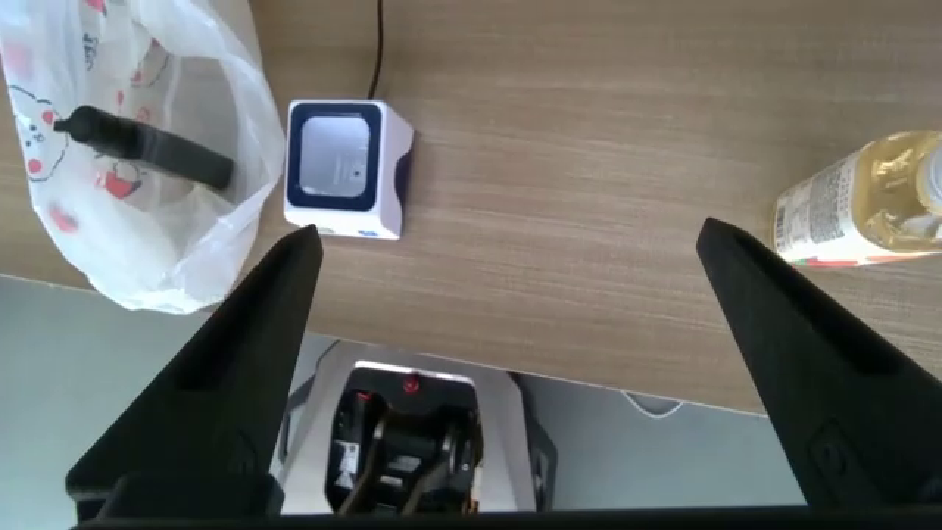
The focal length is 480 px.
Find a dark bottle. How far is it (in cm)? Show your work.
Position in the image: (125, 139)
Edges: (139, 160), (150, 125)
Apparent size = sqrt((150 - 139)^2 + (160 - 125)^2) = 37 px
Actual size ≈ 3.2 cm
Distance = focal length * actual size / apparent size = 480 * 3.2 / 37 = 41.5 cm
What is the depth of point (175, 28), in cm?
48.5
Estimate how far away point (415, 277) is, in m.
0.437
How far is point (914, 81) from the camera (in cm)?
36.4
